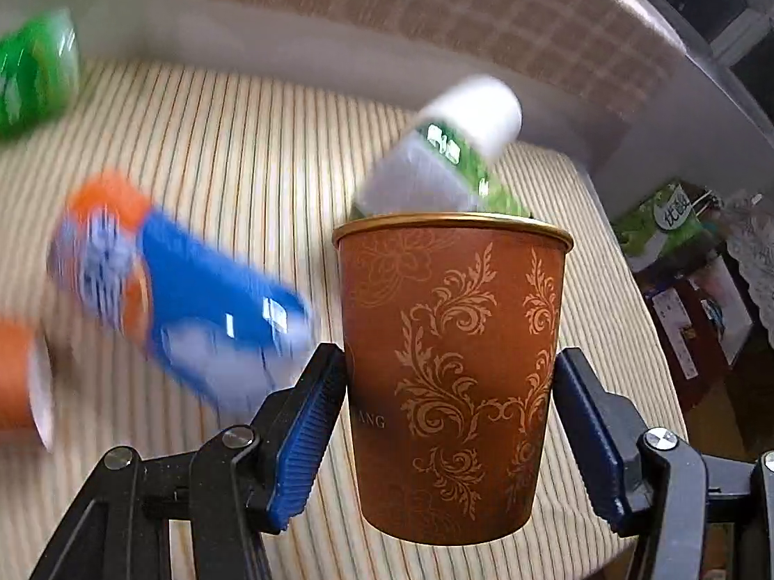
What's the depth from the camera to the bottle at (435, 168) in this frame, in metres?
It's roughly 0.236 metres from the lens.
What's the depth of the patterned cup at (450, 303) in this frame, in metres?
It's roughly 0.093 metres from the lens.
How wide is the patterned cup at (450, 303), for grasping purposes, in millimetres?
51 millimetres wide.
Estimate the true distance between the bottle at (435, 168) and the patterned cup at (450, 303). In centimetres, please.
Somewhere around 15.4 centimetres.
